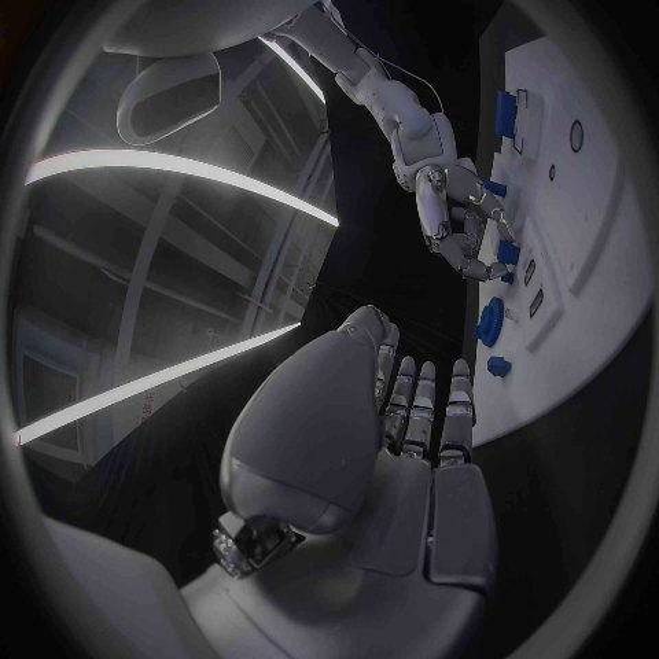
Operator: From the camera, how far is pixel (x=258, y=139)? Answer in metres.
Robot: 2.071 metres
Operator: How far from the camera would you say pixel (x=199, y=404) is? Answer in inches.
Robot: 30.0 inches
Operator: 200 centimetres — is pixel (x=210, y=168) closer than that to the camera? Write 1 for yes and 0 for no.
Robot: 1
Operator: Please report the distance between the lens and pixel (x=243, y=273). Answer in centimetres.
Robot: 221.2 centimetres
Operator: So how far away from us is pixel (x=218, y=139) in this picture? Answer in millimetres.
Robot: 1611 millimetres
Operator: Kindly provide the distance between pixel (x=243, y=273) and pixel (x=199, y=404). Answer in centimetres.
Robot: 175.9 centimetres
